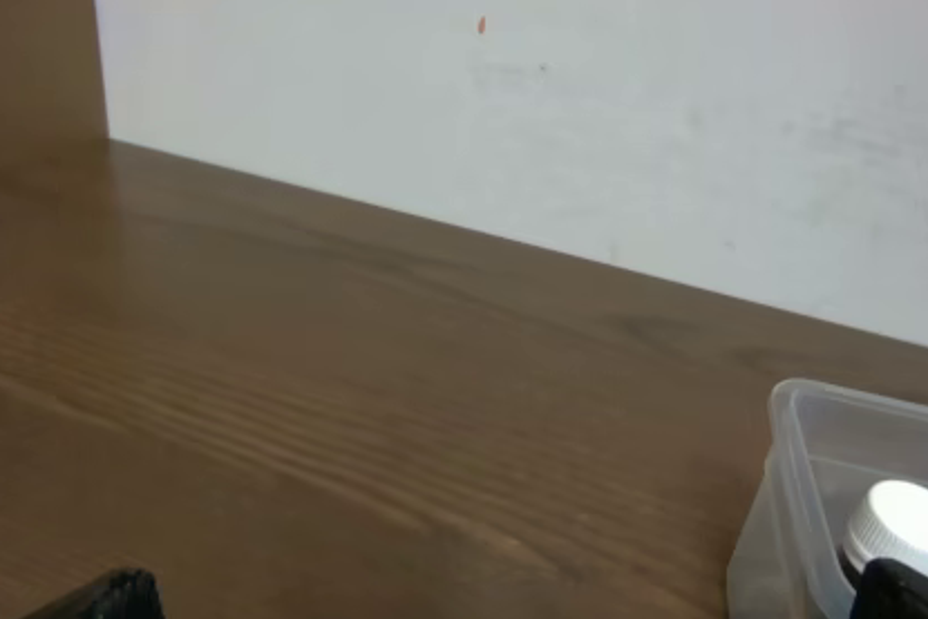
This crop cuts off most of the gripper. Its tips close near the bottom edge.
Input: How far are the pincers' tips from the white cap (m)?
Output: 0.168
